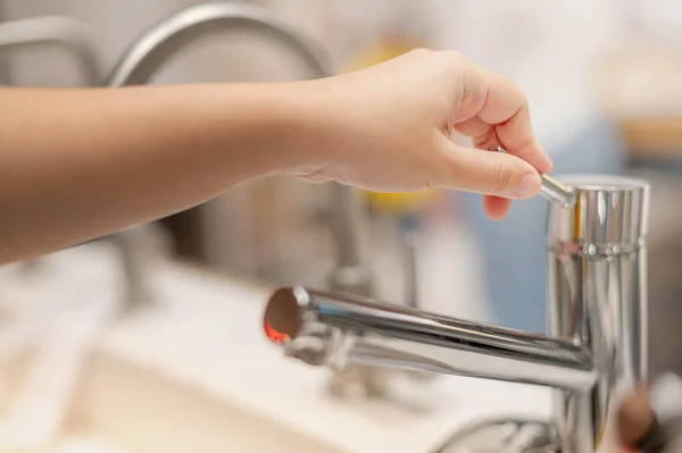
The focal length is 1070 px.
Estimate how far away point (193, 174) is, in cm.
46.8
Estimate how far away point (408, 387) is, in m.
0.80
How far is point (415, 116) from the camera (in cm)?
50.5
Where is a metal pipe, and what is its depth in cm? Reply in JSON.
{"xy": [422, 342], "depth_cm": 54.1}
